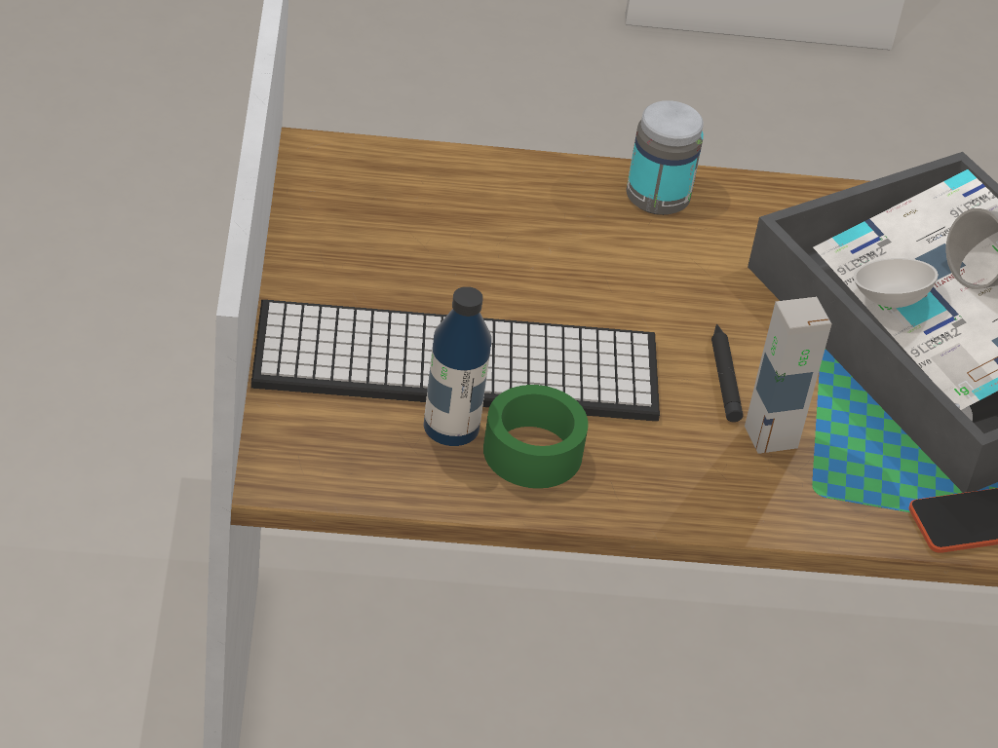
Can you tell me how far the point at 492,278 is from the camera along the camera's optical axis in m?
2.658

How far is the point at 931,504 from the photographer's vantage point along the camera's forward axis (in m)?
2.457

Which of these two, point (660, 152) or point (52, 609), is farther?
point (52, 609)

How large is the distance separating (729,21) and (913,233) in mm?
1878

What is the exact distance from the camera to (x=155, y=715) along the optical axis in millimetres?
3203

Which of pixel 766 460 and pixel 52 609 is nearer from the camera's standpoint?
pixel 766 460

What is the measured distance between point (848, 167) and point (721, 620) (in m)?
1.144

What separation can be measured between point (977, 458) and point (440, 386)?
0.563 meters

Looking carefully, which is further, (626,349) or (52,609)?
(52,609)

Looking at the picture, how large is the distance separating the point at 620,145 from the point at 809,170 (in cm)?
34.3

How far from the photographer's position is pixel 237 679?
2916mm

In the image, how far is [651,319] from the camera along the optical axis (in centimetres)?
263.4

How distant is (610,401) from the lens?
98.73 inches

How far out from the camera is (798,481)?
2.473m

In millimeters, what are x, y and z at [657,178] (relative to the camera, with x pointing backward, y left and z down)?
(-2728, -183, -226)

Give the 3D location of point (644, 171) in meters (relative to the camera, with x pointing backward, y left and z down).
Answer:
(-2.731, -0.169, -0.234)

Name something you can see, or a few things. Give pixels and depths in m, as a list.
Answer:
- marker (726, 375): 2.554 m

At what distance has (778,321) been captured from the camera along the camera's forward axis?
7.876ft
